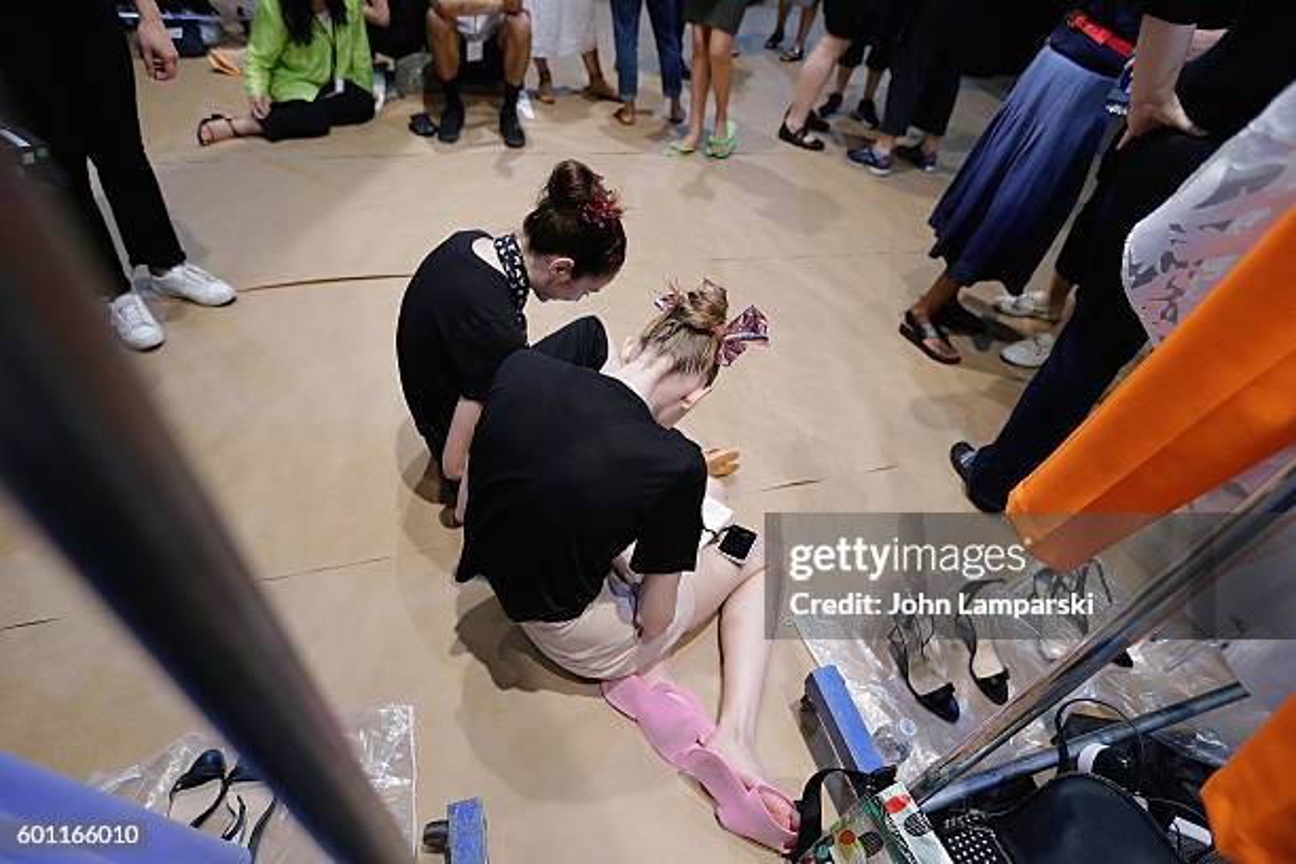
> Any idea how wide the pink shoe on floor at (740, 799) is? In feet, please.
Best guess: 0.3 ft.
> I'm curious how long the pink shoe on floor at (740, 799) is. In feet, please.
I make the pink shoe on floor at (740, 799) about 0.8 ft.
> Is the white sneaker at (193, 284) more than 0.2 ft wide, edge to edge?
Yes
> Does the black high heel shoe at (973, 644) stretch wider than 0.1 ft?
Yes
